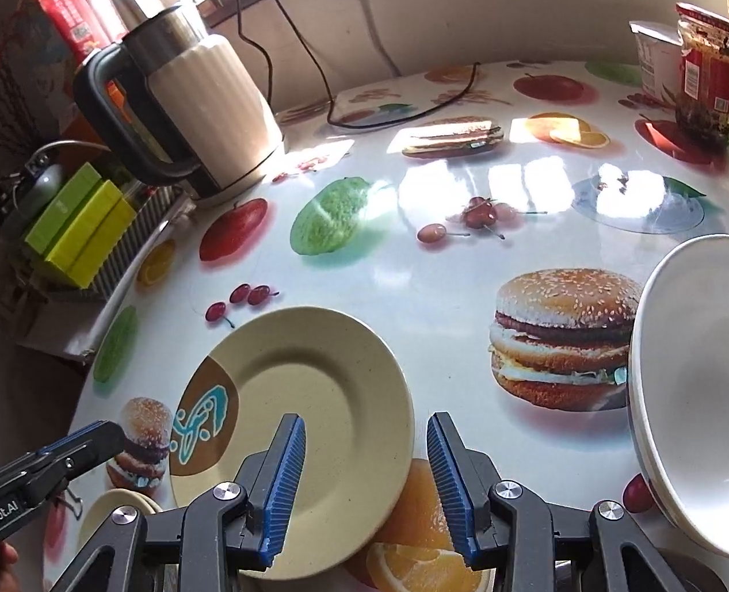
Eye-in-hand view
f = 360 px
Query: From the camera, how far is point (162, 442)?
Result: Approx. 20.9cm.
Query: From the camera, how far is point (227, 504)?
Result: Approx. 6.6cm.
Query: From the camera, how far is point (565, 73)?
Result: Approx. 32.6cm.
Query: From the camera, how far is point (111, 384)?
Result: Approx. 27.3cm.
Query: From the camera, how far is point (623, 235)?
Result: Approx. 17.5cm.
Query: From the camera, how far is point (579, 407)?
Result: Approx. 13.4cm.
